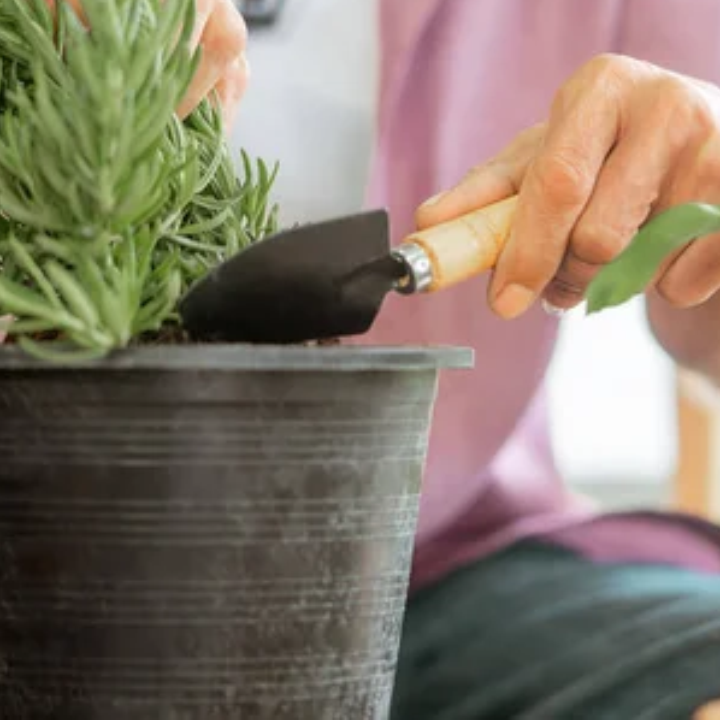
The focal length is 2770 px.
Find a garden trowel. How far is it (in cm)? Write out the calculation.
Pixel: (338, 275)
Opposite edges: (181, 316), (509, 229)
Span in the image = √((509 − 181)² + (316 − 229)²) = 339 px
Physical span ≈ 15.0 cm
Distance from the camera = focal length × physical span ÷ span in the image = 2770 × 15.0 ÷ 339 = 122.6 cm
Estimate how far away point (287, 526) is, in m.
1.184
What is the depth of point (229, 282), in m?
1.190
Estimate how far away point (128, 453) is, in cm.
116.0
